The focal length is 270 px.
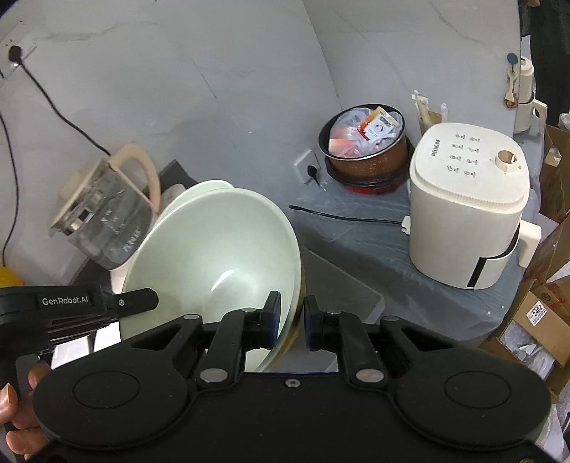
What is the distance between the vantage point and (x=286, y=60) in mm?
606

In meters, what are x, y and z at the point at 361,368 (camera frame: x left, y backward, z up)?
(-0.017, -0.058, -0.033)

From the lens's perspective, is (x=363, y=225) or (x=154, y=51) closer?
(x=154, y=51)

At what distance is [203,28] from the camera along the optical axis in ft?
1.390

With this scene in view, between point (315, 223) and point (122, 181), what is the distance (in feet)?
1.460

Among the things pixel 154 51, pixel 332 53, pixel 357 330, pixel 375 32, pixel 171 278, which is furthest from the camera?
pixel 332 53

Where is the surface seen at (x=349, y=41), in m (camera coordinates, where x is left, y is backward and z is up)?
(-0.156, -0.578, 0.532)

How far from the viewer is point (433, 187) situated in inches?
12.24

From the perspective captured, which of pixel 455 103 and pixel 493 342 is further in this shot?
pixel 455 103

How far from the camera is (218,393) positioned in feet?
0.161

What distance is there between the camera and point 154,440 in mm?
32

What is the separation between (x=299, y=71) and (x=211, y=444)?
0.798 meters

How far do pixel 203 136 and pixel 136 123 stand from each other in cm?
16.6

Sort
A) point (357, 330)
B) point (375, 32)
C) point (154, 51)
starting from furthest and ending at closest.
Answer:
point (375, 32)
point (154, 51)
point (357, 330)

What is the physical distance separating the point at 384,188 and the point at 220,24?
56.2cm

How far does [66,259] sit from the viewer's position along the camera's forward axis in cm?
41.7

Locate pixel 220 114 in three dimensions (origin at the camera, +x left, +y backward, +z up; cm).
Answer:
(17.0, -56.0, 28.2)

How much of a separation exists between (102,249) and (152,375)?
389mm

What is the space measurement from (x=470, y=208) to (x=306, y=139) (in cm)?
60.0

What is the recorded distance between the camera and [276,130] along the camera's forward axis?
0.696 meters

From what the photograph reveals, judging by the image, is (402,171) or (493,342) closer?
(493,342)

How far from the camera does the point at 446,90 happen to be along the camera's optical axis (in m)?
0.505

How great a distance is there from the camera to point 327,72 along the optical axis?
0.722 metres
